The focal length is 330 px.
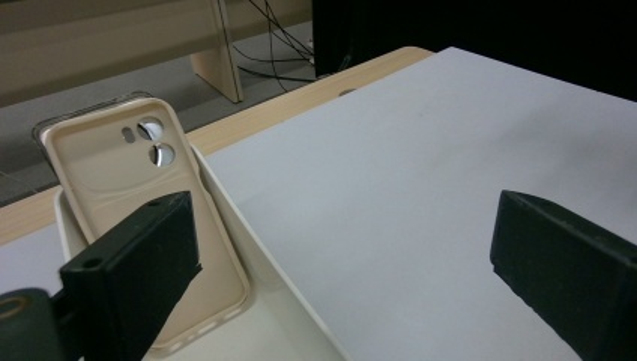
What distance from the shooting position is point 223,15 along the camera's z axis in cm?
153.1

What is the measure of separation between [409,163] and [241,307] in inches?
9.54

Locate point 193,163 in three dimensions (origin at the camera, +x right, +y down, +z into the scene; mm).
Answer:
(-92, -13, 240)

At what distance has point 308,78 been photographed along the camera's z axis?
200.3cm

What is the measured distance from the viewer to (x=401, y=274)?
0.273m

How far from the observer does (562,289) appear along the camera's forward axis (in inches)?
2.82

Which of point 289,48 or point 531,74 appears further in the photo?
point 289,48

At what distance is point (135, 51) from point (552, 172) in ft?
5.252

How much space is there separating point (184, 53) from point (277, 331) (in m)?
1.614

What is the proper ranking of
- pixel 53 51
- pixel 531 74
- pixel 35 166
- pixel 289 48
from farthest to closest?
pixel 289 48 → pixel 35 166 → pixel 53 51 → pixel 531 74

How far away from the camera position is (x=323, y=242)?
0.299 meters

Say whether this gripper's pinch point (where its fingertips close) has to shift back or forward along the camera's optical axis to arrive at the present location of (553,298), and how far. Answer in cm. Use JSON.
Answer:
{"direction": "back", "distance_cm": 3.9}

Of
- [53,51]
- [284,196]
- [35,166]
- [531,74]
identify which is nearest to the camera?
[284,196]

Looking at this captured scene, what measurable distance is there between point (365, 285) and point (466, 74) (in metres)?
0.437

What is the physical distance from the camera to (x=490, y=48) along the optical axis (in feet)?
3.579

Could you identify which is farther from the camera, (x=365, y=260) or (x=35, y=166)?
(x=35, y=166)

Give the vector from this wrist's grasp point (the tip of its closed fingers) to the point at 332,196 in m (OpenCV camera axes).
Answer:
(0.006, 0.009, 0.230)

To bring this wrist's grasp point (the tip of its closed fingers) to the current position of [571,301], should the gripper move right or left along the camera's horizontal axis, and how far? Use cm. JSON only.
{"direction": "right", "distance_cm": 4.5}

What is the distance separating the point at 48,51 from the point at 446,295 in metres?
1.615

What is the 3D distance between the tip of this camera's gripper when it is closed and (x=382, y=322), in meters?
0.166

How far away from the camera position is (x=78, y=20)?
1245 millimetres

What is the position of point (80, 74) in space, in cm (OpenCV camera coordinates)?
(-99.0, -44.3, 134.5)

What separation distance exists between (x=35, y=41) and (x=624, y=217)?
1.708 m

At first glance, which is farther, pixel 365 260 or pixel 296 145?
pixel 296 145

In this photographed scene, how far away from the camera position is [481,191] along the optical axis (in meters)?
0.344

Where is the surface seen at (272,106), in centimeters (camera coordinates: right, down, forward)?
(-7.4, -12.1, 53.0)

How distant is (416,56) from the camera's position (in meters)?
0.656
